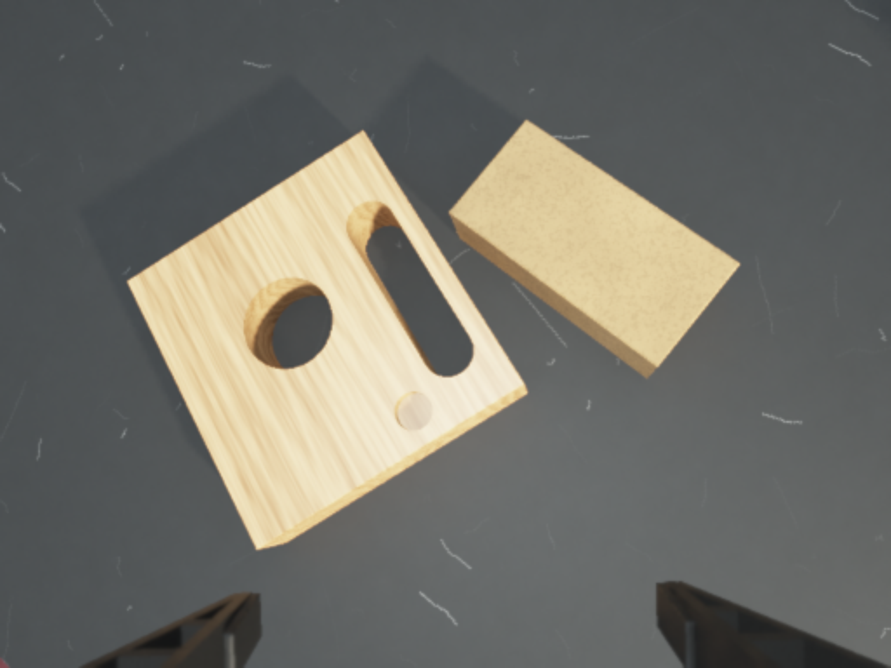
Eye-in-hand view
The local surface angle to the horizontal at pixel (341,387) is 0°.
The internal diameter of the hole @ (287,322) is 46 millimeters.
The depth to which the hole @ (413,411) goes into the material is 7 millimeters.
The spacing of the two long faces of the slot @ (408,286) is 25 millimeters.
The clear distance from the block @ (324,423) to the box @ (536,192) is 14 millimeters.
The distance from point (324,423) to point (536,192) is 147 millimeters.
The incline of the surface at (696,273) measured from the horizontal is 0°.
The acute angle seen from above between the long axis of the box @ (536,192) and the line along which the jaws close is 42°.
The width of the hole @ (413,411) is 18 millimeters.
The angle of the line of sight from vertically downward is 15°.
